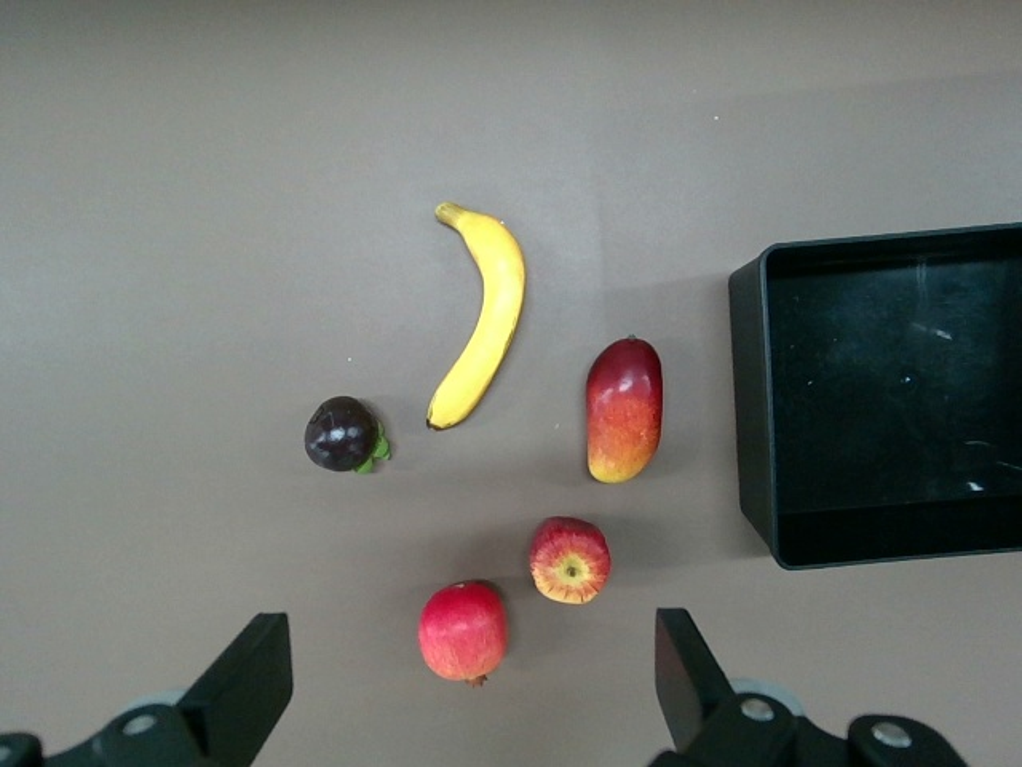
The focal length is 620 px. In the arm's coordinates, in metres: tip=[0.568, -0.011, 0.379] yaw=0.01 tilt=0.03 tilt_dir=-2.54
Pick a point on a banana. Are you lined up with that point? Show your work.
Banana: pixel (484, 317)
Going straight down, the gripper lands at: (515, 415)
Gap right in the image ≈ -0.022 m
Gap up in the image ≈ 0.086 m
Image right, in the arm's axes = (cos(yaw), sin(yaw)) = (cos(0.01), sin(0.01)) = (1.000, 0.010)
Image up, in the arm's axes = (-sin(yaw), cos(yaw)) = (-0.010, 1.000)
Move = gap right · image right + gap up · image up = -0.022 · (1.000, 0.010) + 0.086 · (-0.010, 1.000) = (-0.023, 0.086) m
New position = tip + move = (0.568, -0.011) + (-0.023, 0.086) = (0.545, 0.075) m
Distance to move = √((-0.023)² + 0.086²) = 0.089 m
Lined up (within 0.02 m)? 0.089 ≥ 0.02, so no
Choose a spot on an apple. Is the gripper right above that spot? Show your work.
Apple: pixel (569, 560)
Going straight down, the gripper lands at: (515, 415)
Gap right in the image ≈ 0.043 m
Gap up in the image ≈ -0.109 m
Image right, in the arm's axes = (cos(yaw), sin(yaw)) = (cos(0.01), sin(0.01)) = (1.000, 0.010)
Image up, in the arm's axes = (-sin(yaw), cos(yaw)) = (-0.010, 1.000)
Move = gap right · image right + gap up · image up = 0.043 · (1.000, 0.010) + (-0.109) · (-0.010, 1.000) = (0.044, -0.109) m
New position = tip + move = (0.568, -0.011) + (0.044, -0.109) = (0.612, -0.120) m
Distance to move = √(0.044² + (-0.109)²) = 0.118 m
Lined up (within 0.02 m)? 0.118 ≥ 0.02, so no
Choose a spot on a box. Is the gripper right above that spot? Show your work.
Box: pixel (751, 417)
Going straight down, the gripper lands at: (515, 415)
Gap right in the image ≈ 0.190 m
Gap up in the image ≈ 0.002 m
Image right, in the arm's axes = (cos(yaw), sin(yaw)) = (cos(0.01), sin(0.01)) = (1.000, 0.010)
Image up, in the arm's axes = (-sin(yaw), cos(yaw)) = (-0.010, 1.000)
Move = gap right · image right + gap up · image up = 0.190 · (1.000, 0.010) + 0.002 · (-0.010, 1.000) = (0.190, 0.004) m
New position = tip + move = (0.568, -0.011) + (0.190, 0.004) = (0.758, -0.007) m
Distance to move = √(0.190² + 0.004²) = 0.190 m
Lined up (within 0.02 m)? 0.190 ≥ 0.02, so no
